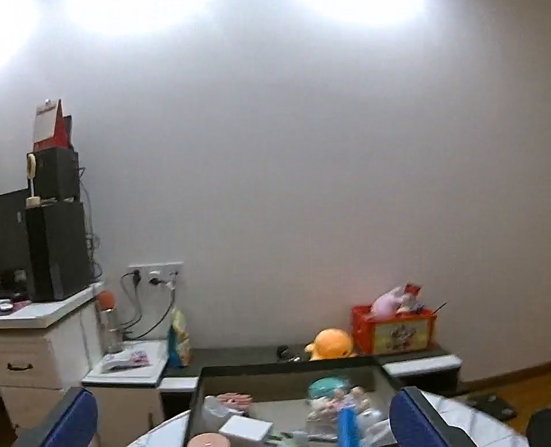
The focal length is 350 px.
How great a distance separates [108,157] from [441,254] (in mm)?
1579

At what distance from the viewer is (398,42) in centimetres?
152.5

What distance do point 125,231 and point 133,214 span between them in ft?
0.279

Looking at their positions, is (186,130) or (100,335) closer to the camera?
(100,335)

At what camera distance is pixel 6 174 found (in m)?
1.360

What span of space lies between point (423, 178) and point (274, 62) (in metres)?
0.844

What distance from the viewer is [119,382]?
1058 millimetres

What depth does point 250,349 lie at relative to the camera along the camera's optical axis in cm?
145.4

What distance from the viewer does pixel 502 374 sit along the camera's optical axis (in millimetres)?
1632

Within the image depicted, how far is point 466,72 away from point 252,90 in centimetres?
113.7

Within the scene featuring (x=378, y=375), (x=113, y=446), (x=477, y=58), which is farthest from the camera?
(x=477, y=58)

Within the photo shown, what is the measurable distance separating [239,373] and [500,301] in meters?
1.710

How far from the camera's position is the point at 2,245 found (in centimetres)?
120.2

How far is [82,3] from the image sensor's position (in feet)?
4.506

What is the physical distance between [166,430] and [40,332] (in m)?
0.763

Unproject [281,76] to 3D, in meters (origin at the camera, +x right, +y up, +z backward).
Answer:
(0.038, 0.653, -1.476)

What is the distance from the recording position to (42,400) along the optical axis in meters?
0.889

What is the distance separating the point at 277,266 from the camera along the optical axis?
149.2 cm

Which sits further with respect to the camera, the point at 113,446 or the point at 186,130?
the point at 186,130

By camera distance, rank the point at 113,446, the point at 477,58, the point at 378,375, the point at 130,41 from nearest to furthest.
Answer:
the point at 378,375 → the point at 113,446 → the point at 130,41 → the point at 477,58

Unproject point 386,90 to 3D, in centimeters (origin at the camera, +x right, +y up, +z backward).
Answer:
(52.1, 63.4, -152.3)

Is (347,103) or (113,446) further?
(347,103)

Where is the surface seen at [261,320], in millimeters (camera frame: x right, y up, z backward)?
(-59, -417, -1490)
